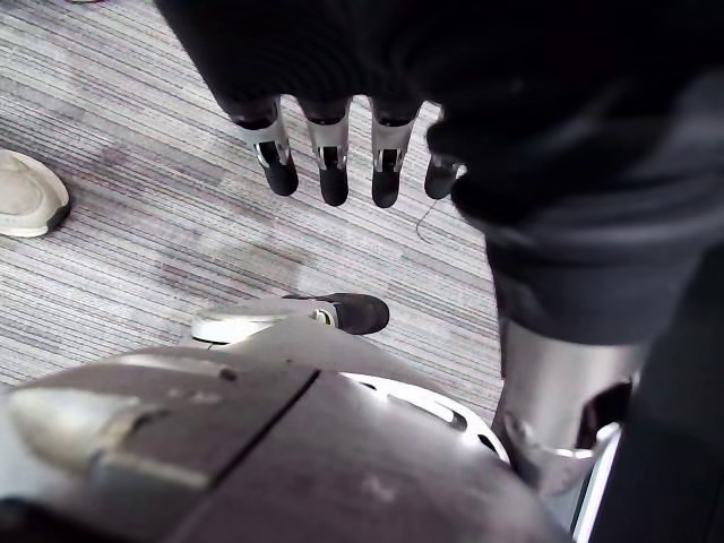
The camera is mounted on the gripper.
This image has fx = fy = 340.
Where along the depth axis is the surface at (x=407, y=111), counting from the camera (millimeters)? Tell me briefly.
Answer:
Somewhere near 121 mm.
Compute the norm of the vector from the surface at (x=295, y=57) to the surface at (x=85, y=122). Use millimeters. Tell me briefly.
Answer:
It comes to 604 mm.
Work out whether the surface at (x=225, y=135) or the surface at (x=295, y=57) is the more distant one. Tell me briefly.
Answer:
The surface at (x=225, y=135) sits farther back.
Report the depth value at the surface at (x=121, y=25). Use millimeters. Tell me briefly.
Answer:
Somewhere near 507 mm.
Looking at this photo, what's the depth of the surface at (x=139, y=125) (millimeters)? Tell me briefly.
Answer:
Close to 509 mm.
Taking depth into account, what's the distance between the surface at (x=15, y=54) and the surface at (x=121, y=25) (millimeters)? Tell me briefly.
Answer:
My estimate is 153 mm.
